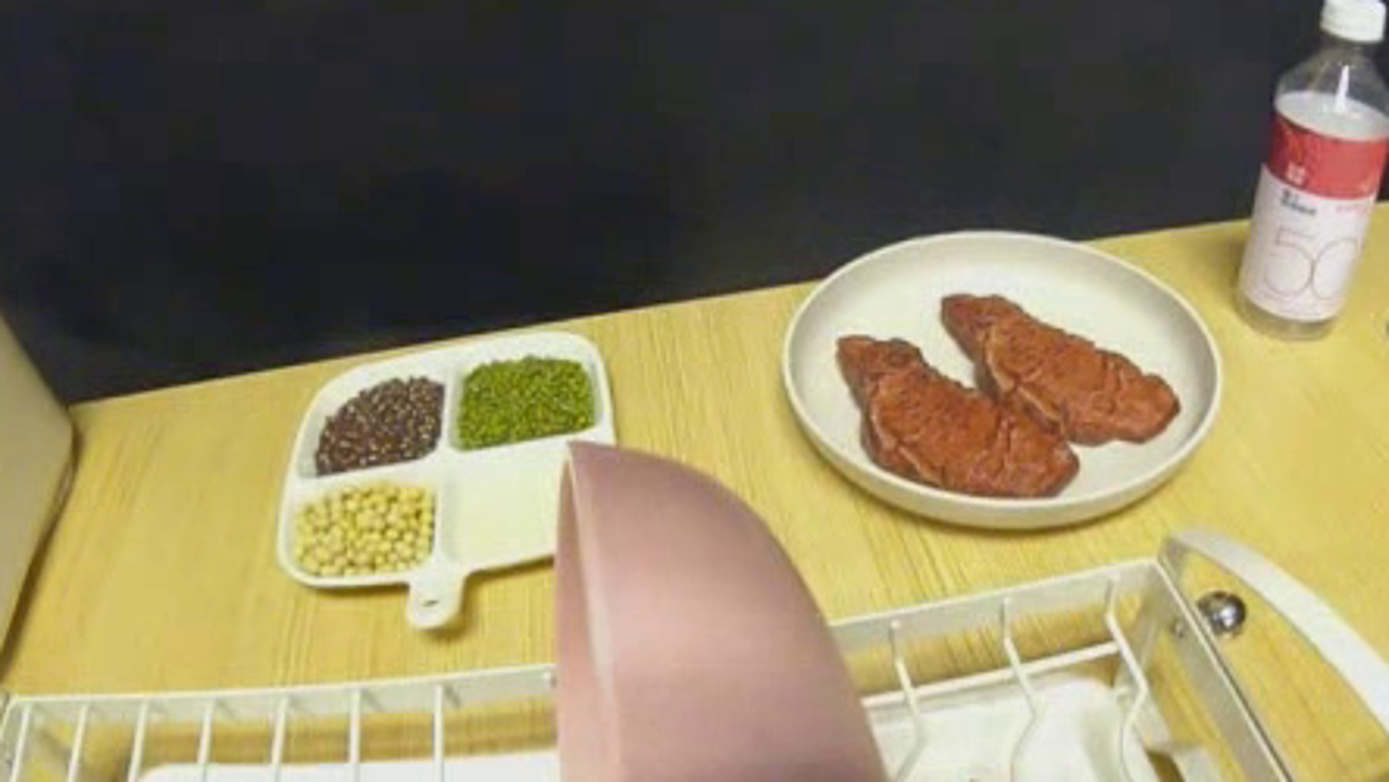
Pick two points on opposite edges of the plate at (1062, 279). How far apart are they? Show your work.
Real size: about 19.7 cm
Opposite edges: (783, 380), (1218, 380)
Size in the image = 1218 - 783 = 435 px
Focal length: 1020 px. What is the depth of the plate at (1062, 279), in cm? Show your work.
Depth = focal length * real size / size in the image = 1020 * 19.7 / 435 = 46.2 cm
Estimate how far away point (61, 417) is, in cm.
41.0
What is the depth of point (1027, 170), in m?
0.608
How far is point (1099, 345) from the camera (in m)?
0.480
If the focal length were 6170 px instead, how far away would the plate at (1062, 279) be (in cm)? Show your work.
Depth = focal length * real size / size in the image = 6170 * 19.7 / 435 = 279.4 cm
